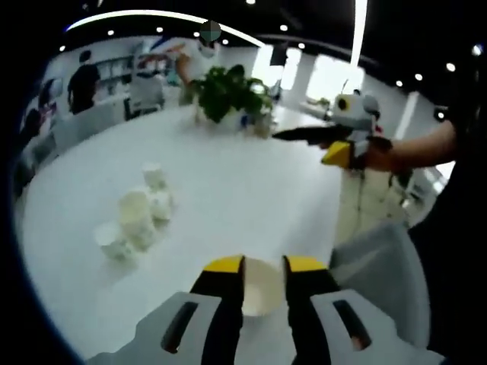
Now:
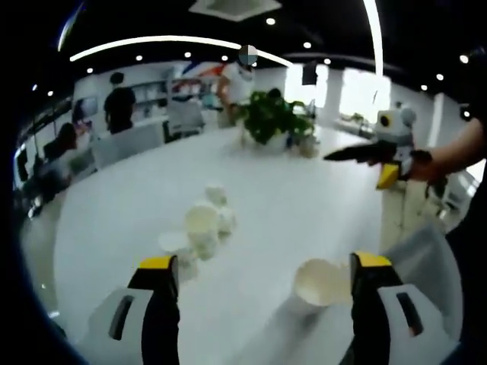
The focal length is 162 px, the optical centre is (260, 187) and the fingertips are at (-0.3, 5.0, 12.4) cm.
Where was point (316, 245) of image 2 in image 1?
[262, 235]
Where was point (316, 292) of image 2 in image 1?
[255, 296]
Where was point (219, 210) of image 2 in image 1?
[153, 195]
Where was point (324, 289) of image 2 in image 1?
[261, 294]
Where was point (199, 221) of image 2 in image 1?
[132, 209]
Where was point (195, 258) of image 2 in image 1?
[130, 250]
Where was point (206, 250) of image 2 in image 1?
[142, 240]
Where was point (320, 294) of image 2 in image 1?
[257, 300]
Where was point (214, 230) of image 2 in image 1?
[148, 218]
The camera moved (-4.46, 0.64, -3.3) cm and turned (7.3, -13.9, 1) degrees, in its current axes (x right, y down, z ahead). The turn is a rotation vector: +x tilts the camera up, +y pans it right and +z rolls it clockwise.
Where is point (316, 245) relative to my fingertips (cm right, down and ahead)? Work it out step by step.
Match in image 1: (262, 235)
Lens distortion: too large to triangulate
Depth by eye ≈ 32.9 cm
Right of the camera ≈ 12.5 cm
Down from the camera ≈ 13.1 cm
Offset = (right, down, depth) − fingertips = (12.5, 13.1, 32.9) − (-0.3, 5.0, 12.4) = (12.8, 8.1, 20.5) cm
If I closed now, would that point be between the fingertips? no
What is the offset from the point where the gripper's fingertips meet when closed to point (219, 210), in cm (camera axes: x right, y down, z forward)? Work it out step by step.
Match in image 1: (153, 195)
Lens distortion: too large to triangulate
Depth by eye ≈ 33.2 cm
Right of the camera ≈ -8.6 cm
Down from the camera ≈ 4.9 cm
Offset = (right, down, depth) − fingertips = (-8.6, 4.9, 33.2) − (-0.3, 5.0, 12.4) = (-8.3, -0.1, 20.8) cm
If I closed now, would that point be between the fingertips? no
